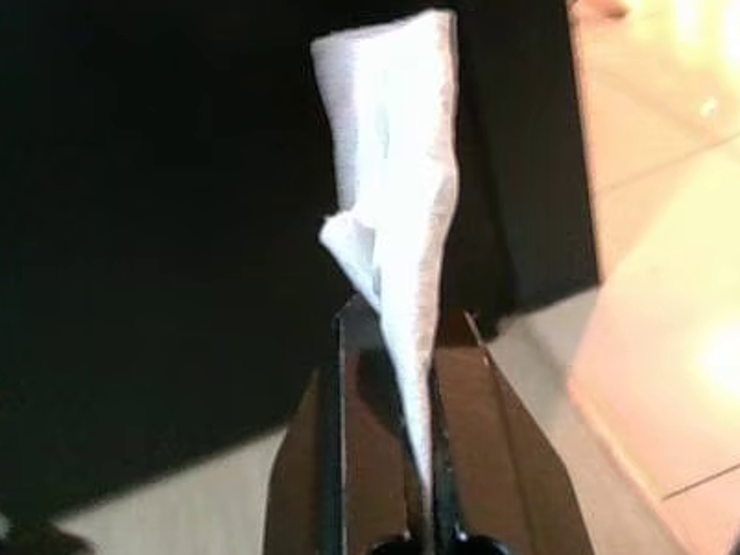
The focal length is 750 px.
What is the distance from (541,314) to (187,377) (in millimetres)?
446

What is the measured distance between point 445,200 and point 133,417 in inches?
33.32

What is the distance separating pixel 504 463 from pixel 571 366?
2.865ft

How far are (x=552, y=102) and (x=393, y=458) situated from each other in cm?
78.9

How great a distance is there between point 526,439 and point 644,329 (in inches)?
35.86

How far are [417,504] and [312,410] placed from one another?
1.5cm

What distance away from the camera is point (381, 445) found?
7.5 centimetres

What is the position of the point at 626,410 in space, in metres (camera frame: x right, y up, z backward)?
(0.285, -0.146, -0.866)

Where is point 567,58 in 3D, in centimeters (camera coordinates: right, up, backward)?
(21.2, 23.7, -79.9)

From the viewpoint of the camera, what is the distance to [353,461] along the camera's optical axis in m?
0.074

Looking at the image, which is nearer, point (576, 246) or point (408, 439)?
point (408, 439)

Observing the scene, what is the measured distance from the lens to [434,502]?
0.237 feet

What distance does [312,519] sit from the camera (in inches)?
2.77

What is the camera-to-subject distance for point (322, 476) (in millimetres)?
73

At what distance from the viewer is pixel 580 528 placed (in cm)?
7.3

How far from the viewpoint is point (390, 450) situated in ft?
0.244

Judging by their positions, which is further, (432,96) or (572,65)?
(572,65)

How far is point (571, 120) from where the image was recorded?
82.1 centimetres

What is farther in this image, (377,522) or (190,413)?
(190,413)

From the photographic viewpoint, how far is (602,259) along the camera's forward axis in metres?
0.992

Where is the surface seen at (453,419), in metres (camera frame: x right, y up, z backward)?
(0.008, -0.014, -0.076)
